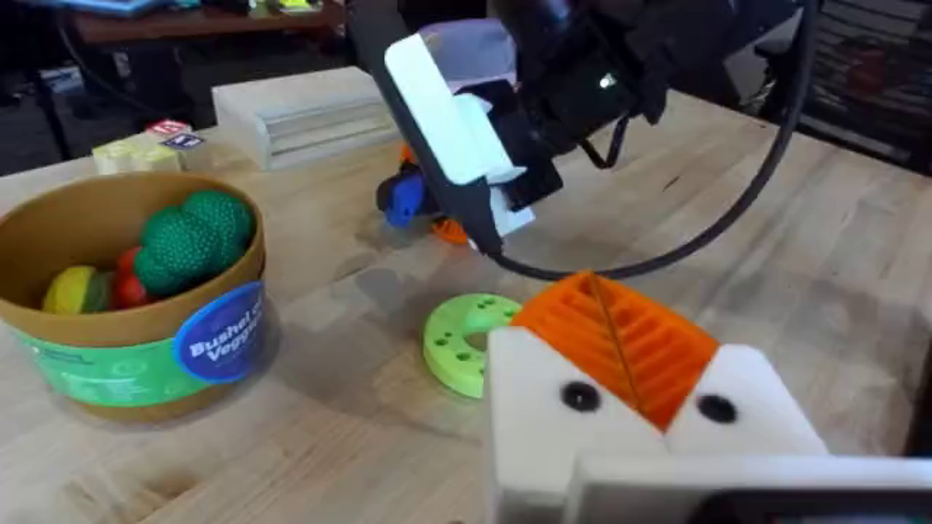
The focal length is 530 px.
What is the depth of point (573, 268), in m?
0.479
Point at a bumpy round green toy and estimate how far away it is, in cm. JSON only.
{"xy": [195, 233], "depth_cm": 29.3}
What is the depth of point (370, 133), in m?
0.630
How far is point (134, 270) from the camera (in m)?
0.296
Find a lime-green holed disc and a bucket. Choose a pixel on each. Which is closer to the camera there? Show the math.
Lime-green holed disc: pixel (474, 313), depth ~ 38.7 cm
Bucket: pixel (124, 363), depth ~ 26.4 cm
Compare the depths: 26.4 < 38.7
Closer: bucket
